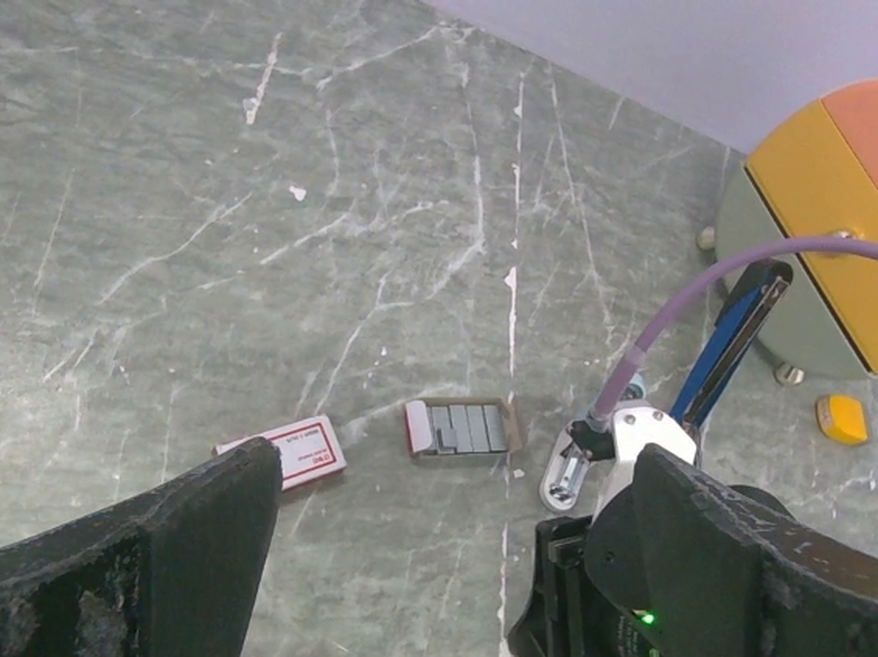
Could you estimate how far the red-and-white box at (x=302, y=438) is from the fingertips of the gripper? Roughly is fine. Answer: 0.28 m.
